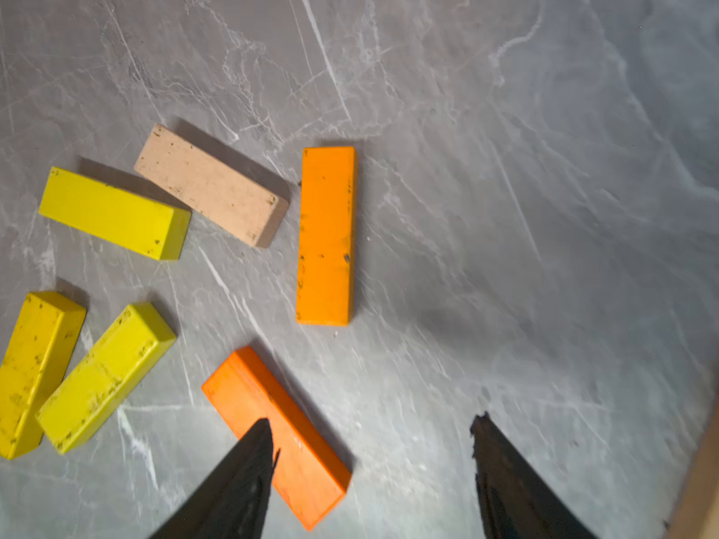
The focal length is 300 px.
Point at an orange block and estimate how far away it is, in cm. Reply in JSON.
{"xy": [246, 395], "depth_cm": 16.3}
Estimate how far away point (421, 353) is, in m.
0.164
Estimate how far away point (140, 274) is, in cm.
19.4
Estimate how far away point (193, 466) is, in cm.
18.1
